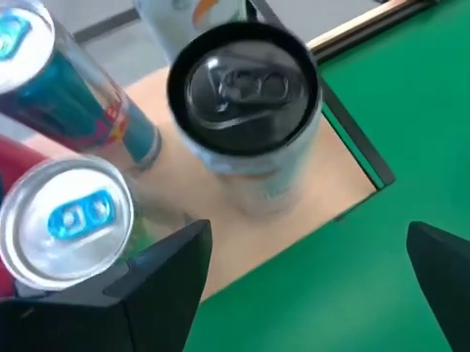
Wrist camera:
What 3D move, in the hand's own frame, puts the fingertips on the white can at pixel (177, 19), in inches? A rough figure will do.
2in to the left / 3in up / 3in forward
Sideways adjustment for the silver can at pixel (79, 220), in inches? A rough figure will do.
3in to the left
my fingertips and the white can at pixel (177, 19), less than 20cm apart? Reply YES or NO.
YES
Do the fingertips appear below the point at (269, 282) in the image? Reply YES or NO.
NO
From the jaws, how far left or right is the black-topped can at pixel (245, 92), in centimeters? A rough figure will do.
2cm to the left
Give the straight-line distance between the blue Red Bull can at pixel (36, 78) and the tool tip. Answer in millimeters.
approx. 138mm
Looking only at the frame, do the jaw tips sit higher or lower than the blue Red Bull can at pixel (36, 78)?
lower
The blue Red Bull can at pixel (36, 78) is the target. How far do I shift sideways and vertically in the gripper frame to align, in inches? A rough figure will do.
5in to the left / 2in up
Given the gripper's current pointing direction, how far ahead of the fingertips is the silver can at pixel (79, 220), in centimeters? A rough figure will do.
approx. 1cm
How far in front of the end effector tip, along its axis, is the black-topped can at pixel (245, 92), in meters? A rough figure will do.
approx. 0.02m
